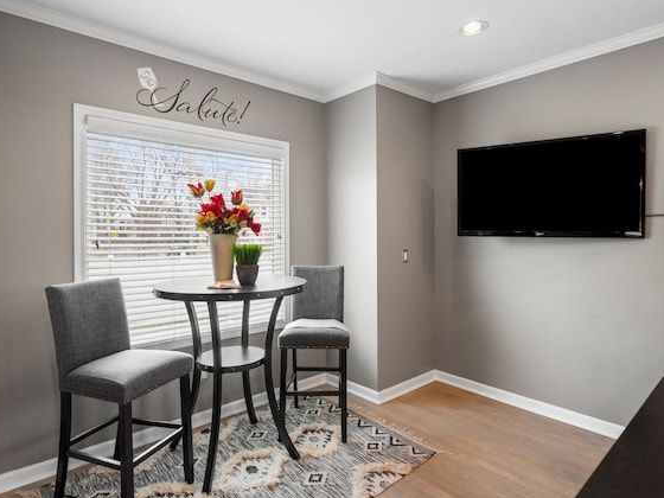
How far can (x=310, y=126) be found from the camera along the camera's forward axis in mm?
3611

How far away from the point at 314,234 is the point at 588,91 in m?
2.31

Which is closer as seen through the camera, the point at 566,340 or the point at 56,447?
the point at 56,447

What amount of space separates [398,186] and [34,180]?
251 cm

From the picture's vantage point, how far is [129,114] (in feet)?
8.44

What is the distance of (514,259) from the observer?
328cm

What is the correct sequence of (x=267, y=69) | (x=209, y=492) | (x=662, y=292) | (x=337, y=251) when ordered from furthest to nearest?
(x=337, y=251) > (x=267, y=69) > (x=662, y=292) > (x=209, y=492)

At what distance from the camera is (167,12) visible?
2.29 metres

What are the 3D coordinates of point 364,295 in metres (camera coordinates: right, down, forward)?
(0.27, 0.38, 3.42)

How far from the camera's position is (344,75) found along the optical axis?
10.7 feet

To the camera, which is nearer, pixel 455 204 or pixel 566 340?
pixel 566 340

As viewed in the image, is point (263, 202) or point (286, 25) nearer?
point (286, 25)

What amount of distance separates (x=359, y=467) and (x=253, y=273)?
128 cm

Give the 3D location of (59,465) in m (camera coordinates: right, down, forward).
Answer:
(-1.36, 1.08, 2.07)

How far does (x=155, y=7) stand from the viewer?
2.24 meters

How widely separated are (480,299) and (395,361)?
885mm

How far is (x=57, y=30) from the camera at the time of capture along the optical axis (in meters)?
2.30

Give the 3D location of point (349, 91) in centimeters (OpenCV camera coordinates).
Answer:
(14, -134, 346)

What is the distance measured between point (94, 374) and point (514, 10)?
2.91m

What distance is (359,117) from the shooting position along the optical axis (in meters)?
3.40

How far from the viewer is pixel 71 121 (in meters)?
2.36

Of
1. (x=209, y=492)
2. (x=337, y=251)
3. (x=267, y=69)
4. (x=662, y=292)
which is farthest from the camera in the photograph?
(x=337, y=251)

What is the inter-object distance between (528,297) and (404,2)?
7.45 feet
